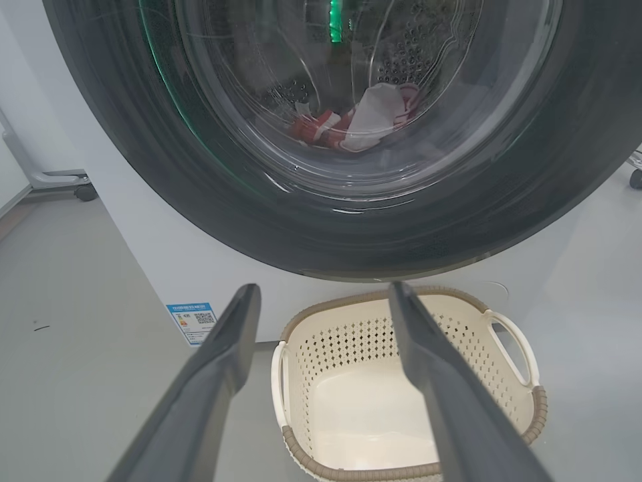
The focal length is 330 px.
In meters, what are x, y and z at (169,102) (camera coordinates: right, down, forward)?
(-0.135, -0.124, 0.293)

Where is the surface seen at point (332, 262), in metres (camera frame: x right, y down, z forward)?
(0.013, 0.026, 0.372)

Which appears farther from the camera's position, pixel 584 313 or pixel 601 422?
pixel 584 313

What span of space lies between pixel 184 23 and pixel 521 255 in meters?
0.47

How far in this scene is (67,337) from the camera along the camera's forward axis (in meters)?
0.60

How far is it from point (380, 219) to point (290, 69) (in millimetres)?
196

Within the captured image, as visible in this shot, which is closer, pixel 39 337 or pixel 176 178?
pixel 176 178

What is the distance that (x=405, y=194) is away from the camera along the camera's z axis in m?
0.34

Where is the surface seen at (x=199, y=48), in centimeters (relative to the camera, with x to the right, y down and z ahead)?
(-10.9, -17.3, 29.7)

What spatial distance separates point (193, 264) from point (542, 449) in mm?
518

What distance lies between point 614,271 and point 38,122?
4.975 feet

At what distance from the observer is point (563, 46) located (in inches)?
10.41

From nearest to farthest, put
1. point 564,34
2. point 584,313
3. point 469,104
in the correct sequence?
point 564,34
point 469,104
point 584,313

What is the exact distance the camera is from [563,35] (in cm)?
26.1

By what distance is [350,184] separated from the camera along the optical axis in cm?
37.3

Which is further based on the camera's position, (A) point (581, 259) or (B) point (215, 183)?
(A) point (581, 259)

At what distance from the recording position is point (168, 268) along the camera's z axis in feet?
1.38

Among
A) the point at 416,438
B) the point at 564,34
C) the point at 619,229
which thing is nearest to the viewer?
the point at 564,34

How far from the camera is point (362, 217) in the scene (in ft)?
1.15

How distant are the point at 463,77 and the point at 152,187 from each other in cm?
33.3

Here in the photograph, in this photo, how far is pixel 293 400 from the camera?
1.203 feet

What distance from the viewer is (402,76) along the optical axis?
0.38 m

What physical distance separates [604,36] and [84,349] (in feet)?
2.69
